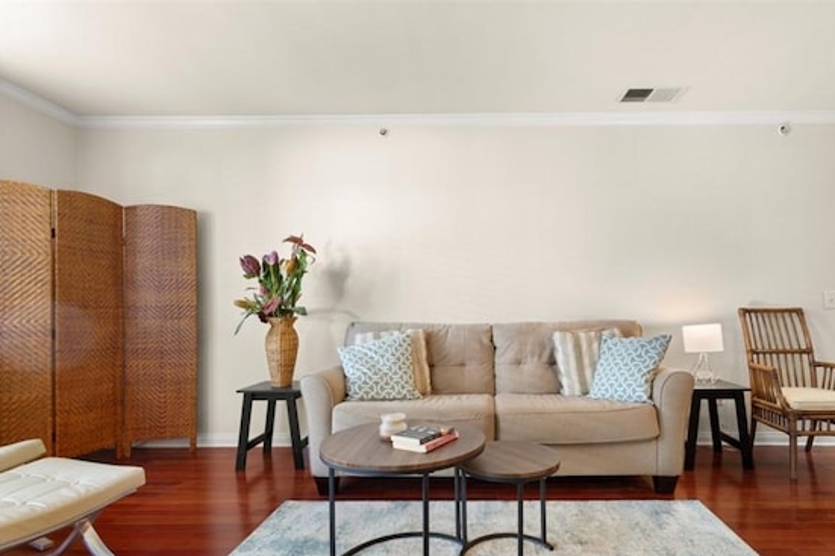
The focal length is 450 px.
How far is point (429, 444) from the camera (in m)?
1.593
